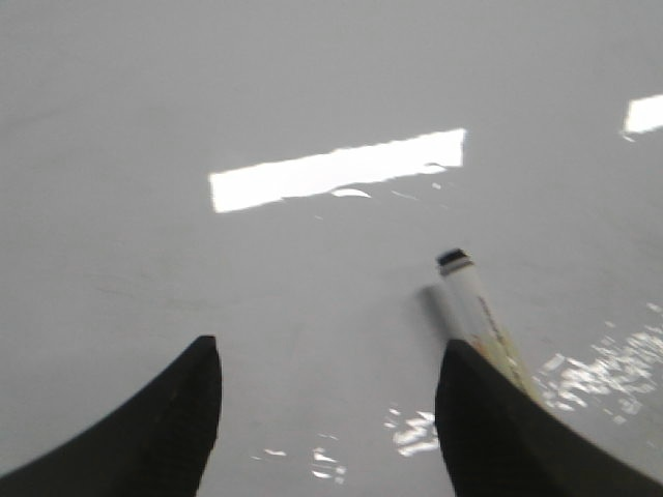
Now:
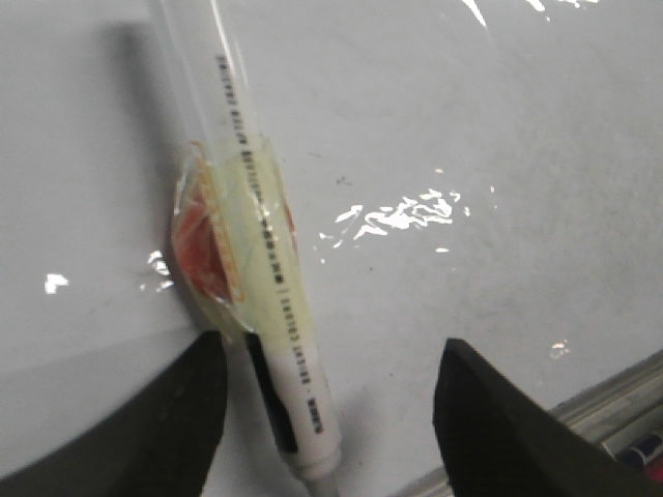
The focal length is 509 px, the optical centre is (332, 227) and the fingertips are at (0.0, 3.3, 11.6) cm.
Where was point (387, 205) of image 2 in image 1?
[578, 351]
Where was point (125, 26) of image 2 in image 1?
[428, 288]
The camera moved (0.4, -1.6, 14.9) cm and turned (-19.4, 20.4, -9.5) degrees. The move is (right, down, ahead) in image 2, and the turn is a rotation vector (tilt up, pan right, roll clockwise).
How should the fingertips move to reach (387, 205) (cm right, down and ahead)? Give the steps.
Match in image 1: (578, 351)
Lens distortion: small, but there's too little parallax to triangulate reliably
Estimated depth ≈ 16.7 cm
Right of the camera = (x - centre x) × depth / focal length = (387 - 332) × 16.7 / 509 = 1.8 cm
Down from the camera = (y - centre y) × depth / focal length = (205 - 227) × 16.7 / 509 = -0.7 cm
From the fingertips = (right, down, depth) - fingertips = (1.8, -0.7, 16.7) - (0.0, 3.3, 11.6) = (1.8, -4.0, 5.1) cm
Between the fingers? no
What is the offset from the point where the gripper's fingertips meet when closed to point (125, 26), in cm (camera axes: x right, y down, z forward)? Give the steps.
Match in image 1: (428, 288)
Lens distortion: small
Corrected for the turn = (428, 288) rotated by (19.4, -20.4, 9.5) degrees = (247, 112)
Parallax in x = 247 - 125 = 122 px
Pixels from centre = 247 - 332 = -85 px
Depth = (focal length × move right - pixels from centre × move ahead) / parallax = (509 × 0.4 - (-85) × 14.9) / 122 = (203.6 - (-1266.5)) / 122 = 1470.1 / 122 = 12.0 cm
Right of the camera = (x - centre x) × depth / focal length = (125 - 332) × 12.0 / 509 = -4.9 cm
Down from the camera = (y - centre y) × depth / focal length = (26 - 227) × 12.0 / 509 = -4.7 cm
From the fingertips = (right, down, depth) - fingertips = (-4.9, -4.7, 12.0) - (0.0, 3.3, 11.6) = (-4.9, -8.0, 0.4) cm
Between the fingers? no
